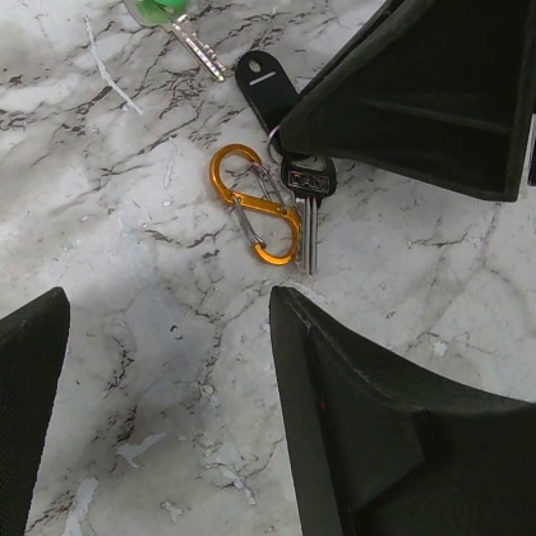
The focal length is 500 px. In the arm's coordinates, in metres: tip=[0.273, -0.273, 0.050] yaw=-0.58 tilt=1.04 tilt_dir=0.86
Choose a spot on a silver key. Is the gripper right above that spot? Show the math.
Silver key: at (144, 9)
Spot straight below the gripper: (152, 301)
Error right in the picture ≈ -0.004 m
Error up in the picture ≈ 0.114 m
Picture right, in the arm's axes = (cos(yaw), sin(yaw)) = (cos(-0.58), sin(-0.58)) = (0.836, -0.548)
Picture up, in the arm's axes = (-sin(yaw), cos(yaw)) = (0.548, 0.836)
Move = error right × picture right + error up × picture up = -0.004 × (0.836, -0.548) + 0.114 × (0.548, 0.836) = (0.059, 0.097) m
Target = tip + move = (0.273, -0.273) + (0.059, 0.097) = (0.332, -0.176) m
Distance to move = √(0.059² + 0.097²) = 0.114 m
Lined up (within 0.02 m)? 0.114 ≥ 0.02, so no
